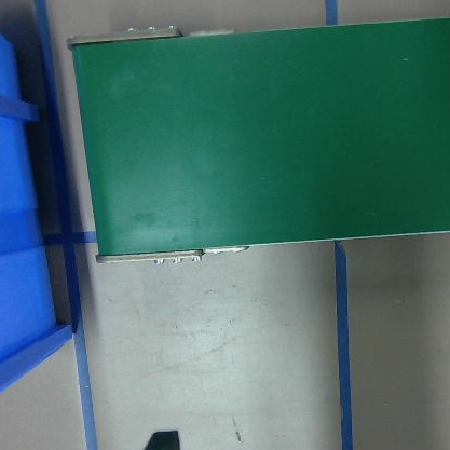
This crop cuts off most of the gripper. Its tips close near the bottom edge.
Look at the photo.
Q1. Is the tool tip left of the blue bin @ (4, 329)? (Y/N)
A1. N

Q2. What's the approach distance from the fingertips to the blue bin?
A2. Looks like 8 inches.

